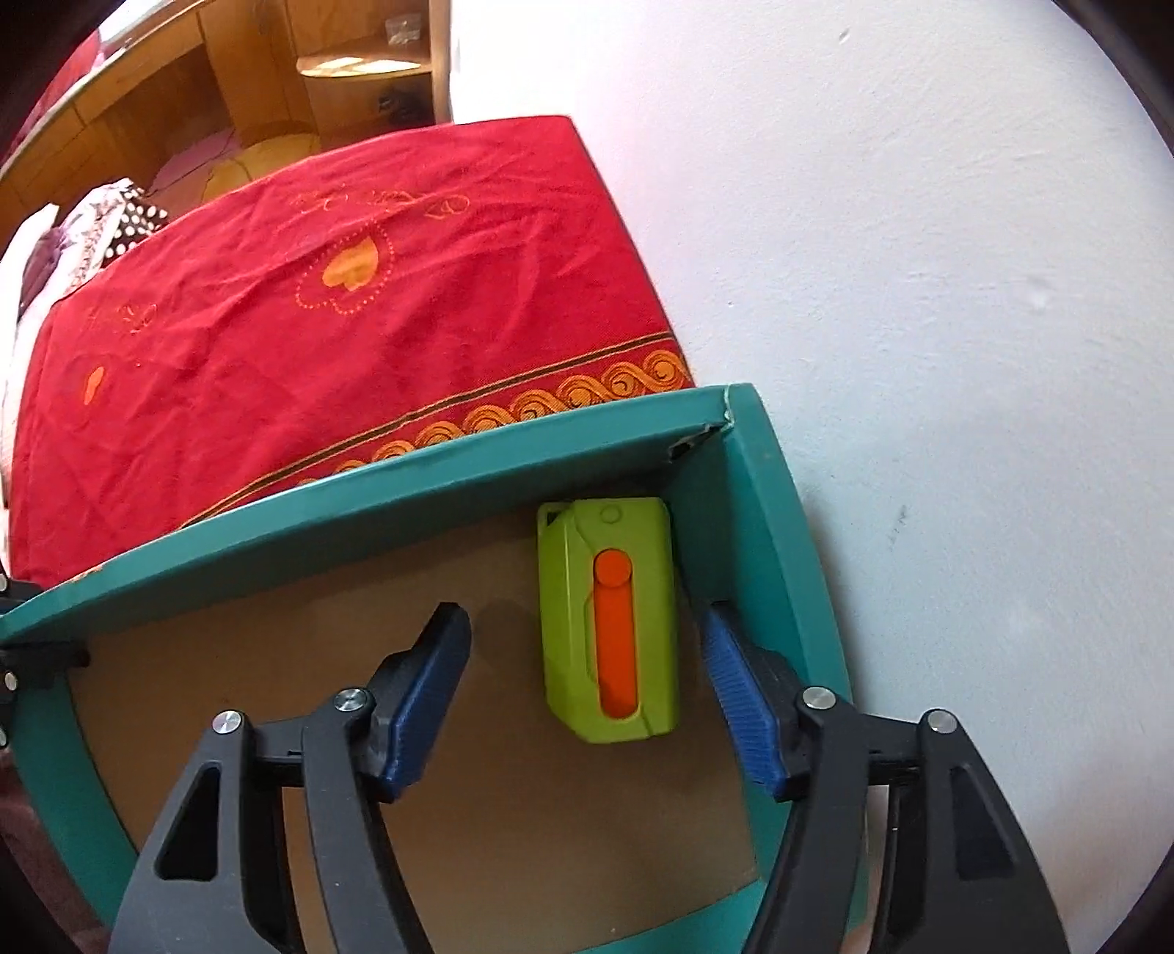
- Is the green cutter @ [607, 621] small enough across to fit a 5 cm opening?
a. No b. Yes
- b
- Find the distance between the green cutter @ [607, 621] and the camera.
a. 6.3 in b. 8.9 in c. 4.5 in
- c
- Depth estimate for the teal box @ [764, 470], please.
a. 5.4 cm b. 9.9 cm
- b
